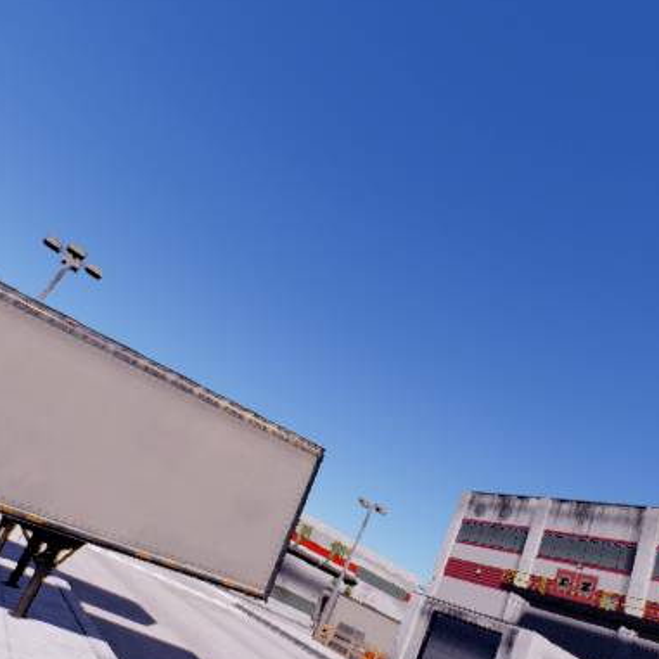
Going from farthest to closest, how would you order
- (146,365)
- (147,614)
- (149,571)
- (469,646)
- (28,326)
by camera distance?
1. (149,571)
2. (469,646)
3. (147,614)
4. (146,365)
5. (28,326)

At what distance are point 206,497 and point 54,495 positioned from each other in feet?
7.27

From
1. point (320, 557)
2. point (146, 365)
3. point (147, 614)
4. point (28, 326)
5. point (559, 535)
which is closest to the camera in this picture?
point (28, 326)

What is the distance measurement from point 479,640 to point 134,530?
24.1 metres

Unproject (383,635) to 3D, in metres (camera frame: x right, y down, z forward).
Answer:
(4.54, 25.89, 43.99)

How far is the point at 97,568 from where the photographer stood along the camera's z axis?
2164 centimetres

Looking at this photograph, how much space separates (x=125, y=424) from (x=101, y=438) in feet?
1.29

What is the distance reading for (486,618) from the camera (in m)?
26.2

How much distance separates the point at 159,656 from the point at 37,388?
6.26 meters

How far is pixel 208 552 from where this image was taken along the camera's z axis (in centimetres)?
905

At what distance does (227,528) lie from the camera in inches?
366

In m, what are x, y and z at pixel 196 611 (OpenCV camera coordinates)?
(-5.44, 11.81, 22.50)

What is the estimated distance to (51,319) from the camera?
339 inches

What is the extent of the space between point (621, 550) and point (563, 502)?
567cm

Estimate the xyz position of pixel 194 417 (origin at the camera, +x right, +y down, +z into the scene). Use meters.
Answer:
(-2.21, 1.55, 9.39)

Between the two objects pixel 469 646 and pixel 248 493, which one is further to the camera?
pixel 469 646

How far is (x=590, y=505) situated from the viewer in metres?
34.5

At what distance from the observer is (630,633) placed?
2746 cm

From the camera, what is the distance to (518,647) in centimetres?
2373

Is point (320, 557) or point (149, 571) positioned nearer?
point (149, 571)

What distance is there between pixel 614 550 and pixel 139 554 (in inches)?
1272

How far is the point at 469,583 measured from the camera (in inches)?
1510
